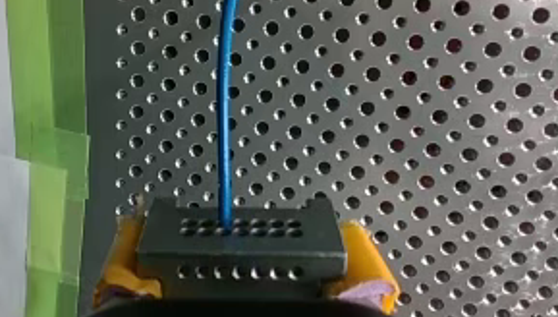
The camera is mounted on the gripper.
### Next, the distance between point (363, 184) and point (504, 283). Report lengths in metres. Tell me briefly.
roughly 0.107 meters

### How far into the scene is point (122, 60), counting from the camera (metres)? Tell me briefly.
Maybe 0.352 meters.

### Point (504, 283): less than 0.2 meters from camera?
No

